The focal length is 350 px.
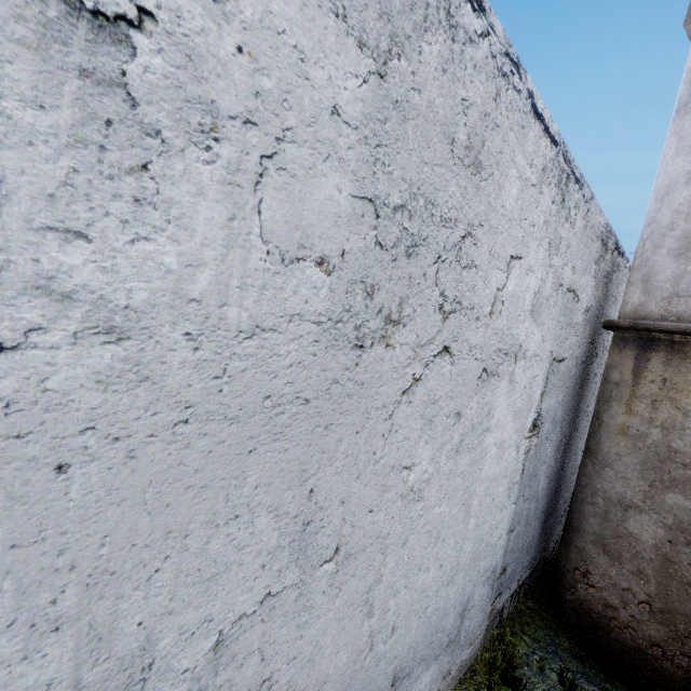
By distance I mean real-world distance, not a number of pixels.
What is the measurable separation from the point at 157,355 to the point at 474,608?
625 cm

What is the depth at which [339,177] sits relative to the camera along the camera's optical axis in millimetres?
2025

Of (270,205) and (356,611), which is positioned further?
(356,611)

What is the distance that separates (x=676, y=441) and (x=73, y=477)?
7.79 m

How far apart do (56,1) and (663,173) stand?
29.5 feet

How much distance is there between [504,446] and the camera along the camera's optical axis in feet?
16.2

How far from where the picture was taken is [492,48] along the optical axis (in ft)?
9.40

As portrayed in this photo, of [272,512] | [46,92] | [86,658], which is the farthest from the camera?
[272,512]

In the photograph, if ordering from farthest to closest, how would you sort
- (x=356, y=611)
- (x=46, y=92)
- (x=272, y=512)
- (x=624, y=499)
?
1. (x=624, y=499)
2. (x=356, y=611)
3. (x=272, y=512)
4. (x=46, y=92)

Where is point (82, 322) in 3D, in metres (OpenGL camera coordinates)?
(-1.00, 0.09, -1.32)

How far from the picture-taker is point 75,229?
1251 millimetres

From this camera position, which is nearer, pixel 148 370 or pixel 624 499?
pixel 148 370

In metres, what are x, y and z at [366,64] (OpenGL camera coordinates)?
(0.12, 1.63, -2.01)

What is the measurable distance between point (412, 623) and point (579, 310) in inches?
226

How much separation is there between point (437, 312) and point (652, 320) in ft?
18.1

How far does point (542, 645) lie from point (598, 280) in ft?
23.1

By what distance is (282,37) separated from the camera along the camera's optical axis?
1.64 metres

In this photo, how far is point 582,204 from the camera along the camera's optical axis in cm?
532

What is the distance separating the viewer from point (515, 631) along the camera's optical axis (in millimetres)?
6605

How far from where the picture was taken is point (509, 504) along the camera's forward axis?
18.4 feet

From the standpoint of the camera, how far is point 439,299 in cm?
303

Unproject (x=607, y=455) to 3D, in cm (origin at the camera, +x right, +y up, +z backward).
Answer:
(493, -206, -650)

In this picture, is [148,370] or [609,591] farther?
[609,591]
